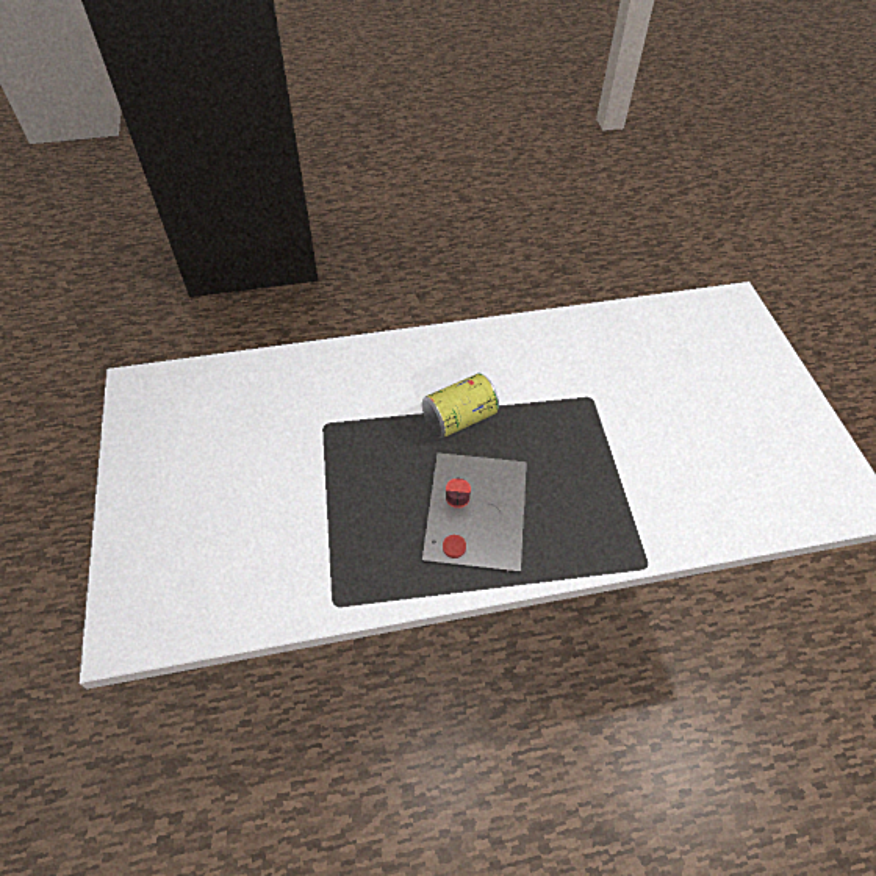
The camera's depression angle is 54°.
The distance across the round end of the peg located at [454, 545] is 3.6 cm.
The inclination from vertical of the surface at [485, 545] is 90°.
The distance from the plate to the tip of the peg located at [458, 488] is 2.6 cm.
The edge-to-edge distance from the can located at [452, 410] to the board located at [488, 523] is 2.6 cm.
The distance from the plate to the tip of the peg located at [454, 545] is 0.8 cm.
